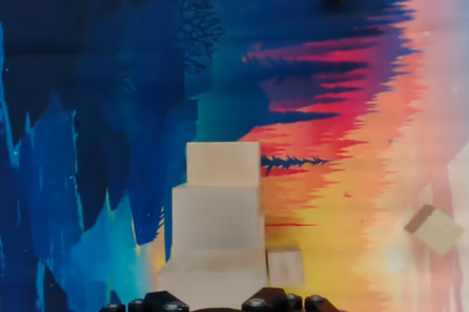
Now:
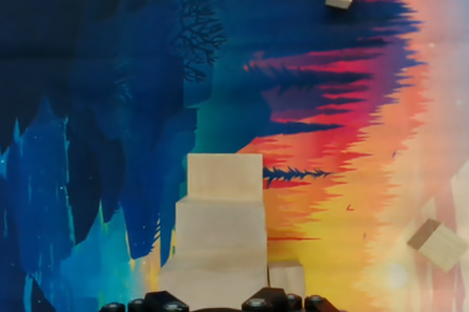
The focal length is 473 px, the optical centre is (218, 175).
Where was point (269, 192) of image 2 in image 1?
[268, 180]
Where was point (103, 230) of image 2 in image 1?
[110, 218]
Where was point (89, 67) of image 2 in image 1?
[95, 62]
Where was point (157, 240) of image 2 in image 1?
[161, 226]
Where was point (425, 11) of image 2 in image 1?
out of view
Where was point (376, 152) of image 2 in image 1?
[373, 140]
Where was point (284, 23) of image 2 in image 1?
[281, 15]
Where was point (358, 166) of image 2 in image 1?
[354, 153]
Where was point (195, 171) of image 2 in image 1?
[193, 159]
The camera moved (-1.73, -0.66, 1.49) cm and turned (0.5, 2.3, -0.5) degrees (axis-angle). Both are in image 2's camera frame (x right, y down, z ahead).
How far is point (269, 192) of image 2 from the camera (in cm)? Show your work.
Match in image 1: (268, 180)
Lens distortion: small
Without the rotation = (268, 180) rotated by (-0.5, -2.3, 0.5) degrees = (249, 184)
Shift in x = 249 - 269 = -20 px
Pixels from centre = 249 - 218 = 31 px
Depth = (focal length · move right - pixels from centre · move ahead) / shift = (473 · (-1.73) - 31 · 1.49) / (-20) = (-818.29 - 46.19) / (-20) = -864.48 / (-20) = 43.2 cm
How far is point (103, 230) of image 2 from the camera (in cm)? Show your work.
Match in image 1: (110, 218)
Lens distortion: small
Without the rotation = (110, 218) rotated by (-0.5, -2.3, 0.5) degrees = (89, 222)
Shift in x = 89 - 103 = -14 px
Pixels from centre = 89 - 218 = -129 px
Depth = (focal length · move right - pixels from centre · move ahead) / shift = (473 · (-1.73) - (-129) · 1.49) / (-14) = (-818.29 - (-192.21)) / (-14) = -626.08 / (-14) = 44.7 cm
